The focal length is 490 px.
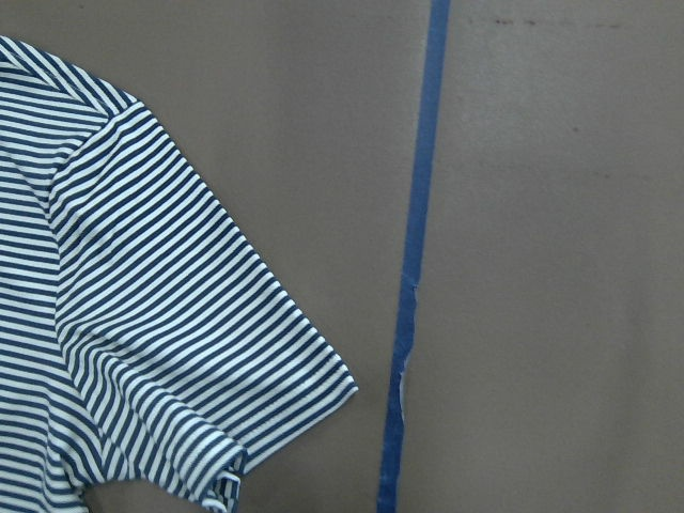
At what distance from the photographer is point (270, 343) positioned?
261 mm

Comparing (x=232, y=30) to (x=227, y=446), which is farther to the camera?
(x=232, y=30)

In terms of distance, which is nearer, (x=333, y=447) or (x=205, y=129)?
(x=333, y=447)

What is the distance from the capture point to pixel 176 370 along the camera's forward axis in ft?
0.86

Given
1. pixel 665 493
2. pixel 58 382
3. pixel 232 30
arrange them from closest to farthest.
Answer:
pixel 665 493
pixel 58 382
pixel 232 30

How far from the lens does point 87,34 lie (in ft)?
0.96

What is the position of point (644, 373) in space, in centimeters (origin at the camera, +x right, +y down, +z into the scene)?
(14.6, 5.8, 23.9)

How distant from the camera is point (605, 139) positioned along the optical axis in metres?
0.25

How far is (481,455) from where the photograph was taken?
0.797ft

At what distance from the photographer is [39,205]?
10.95 inches

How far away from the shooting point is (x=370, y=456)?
24.9cm

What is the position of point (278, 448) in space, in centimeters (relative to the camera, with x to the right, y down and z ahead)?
(-3.3, 9.9, 25.4)

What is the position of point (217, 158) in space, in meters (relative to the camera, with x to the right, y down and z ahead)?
(-0.070, -0.054, 0.275)

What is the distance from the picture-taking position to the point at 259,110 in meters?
0.28

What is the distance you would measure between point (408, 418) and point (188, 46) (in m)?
0.24

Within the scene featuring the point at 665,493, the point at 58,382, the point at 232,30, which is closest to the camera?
the point at 665,493

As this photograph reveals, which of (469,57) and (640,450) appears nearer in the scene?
(640,450)

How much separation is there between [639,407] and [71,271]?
0.30m

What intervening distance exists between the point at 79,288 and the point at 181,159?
3.52 inches

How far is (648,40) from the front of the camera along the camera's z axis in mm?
256

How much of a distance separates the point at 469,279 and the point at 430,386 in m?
0.06

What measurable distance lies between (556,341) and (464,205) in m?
0.08

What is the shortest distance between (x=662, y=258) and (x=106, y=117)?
0.997 feet
